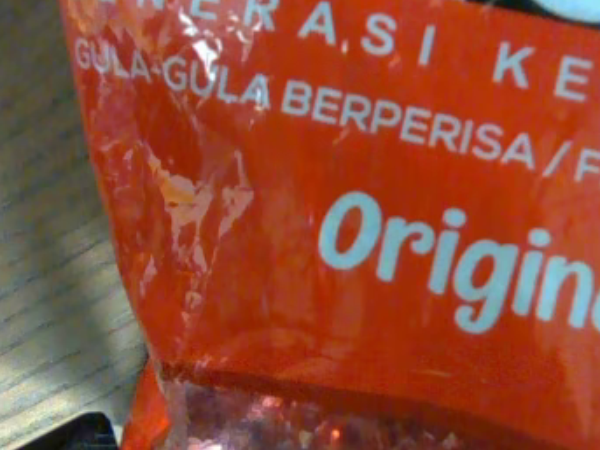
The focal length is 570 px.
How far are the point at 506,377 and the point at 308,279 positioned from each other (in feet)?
0.076

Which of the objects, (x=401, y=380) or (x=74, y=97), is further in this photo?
(x=74, y=97)

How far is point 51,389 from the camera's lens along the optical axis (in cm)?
10.6

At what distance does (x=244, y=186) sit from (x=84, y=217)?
0.041 meters

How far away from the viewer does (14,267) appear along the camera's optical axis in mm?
96

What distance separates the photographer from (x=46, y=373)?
10.4 centimetres

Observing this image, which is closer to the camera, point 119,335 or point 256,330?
point 256,330

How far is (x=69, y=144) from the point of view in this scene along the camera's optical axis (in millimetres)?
86

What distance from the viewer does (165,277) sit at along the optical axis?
2.57 inches

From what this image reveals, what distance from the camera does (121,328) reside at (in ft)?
0.320

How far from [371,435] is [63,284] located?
5.7 cm

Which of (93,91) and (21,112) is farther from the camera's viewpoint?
(21,112)

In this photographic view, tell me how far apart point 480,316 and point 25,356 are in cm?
8.1

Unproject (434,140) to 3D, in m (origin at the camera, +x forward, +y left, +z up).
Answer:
(0.054, -0.013, 0.008)

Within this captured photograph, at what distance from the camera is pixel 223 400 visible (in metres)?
0.067

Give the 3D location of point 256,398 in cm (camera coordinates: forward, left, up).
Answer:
(6.6, 0.5, -2.0)

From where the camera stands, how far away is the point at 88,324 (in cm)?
9.8

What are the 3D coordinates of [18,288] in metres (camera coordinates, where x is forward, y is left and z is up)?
(0.098, 0.045, -0.010)

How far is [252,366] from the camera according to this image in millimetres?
64
